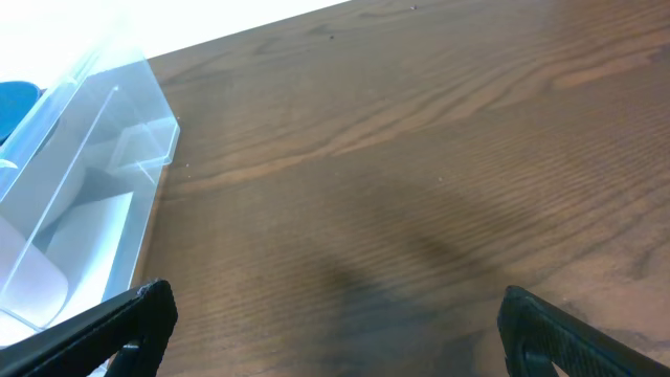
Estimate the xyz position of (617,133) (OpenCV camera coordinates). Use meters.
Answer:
(0.229, -0.043, 0.270)

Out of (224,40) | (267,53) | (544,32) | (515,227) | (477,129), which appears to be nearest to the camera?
(515,227)

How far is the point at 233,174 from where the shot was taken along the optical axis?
320 mm

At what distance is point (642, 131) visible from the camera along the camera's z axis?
268mm

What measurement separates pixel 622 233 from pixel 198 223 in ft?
1.012

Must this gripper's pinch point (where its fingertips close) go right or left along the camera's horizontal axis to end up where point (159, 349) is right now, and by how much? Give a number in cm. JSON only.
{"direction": "left", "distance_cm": 4.5}

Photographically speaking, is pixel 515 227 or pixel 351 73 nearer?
pixel 515 227

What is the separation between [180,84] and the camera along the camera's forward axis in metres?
0.458

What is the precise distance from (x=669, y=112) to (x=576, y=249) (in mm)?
167

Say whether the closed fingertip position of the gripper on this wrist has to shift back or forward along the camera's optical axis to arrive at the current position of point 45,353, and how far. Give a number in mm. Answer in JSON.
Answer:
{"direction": "back", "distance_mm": 38}

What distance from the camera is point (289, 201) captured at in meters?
0.286

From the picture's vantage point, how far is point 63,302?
25.6 cm

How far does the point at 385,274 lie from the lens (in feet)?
0.745

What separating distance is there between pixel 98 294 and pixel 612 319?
1.114ft

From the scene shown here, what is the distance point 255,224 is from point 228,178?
0.067 metres

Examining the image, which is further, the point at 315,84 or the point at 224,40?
the point at 224,40

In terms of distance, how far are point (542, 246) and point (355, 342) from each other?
0.136 m

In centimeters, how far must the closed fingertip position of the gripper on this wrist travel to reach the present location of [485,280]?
15.5

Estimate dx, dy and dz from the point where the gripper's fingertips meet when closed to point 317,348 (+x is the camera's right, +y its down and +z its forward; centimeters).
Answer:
(-0.8, 6.2, 11.0)

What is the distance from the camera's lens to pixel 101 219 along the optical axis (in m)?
0.308

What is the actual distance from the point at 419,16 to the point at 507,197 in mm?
326

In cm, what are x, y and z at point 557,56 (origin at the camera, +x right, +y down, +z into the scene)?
(23.6, -13.7, 35.3)

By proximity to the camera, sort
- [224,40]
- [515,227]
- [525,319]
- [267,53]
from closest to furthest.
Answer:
[525,319]
[515,227]
[267,53]
[224,40]

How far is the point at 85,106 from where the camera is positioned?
0.222 metres

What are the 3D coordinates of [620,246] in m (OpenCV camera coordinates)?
(0.181, 0.037, 0.211)

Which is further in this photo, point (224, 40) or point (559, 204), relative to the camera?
point (224, 40)

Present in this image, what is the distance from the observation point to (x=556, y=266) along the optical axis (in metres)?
0.211
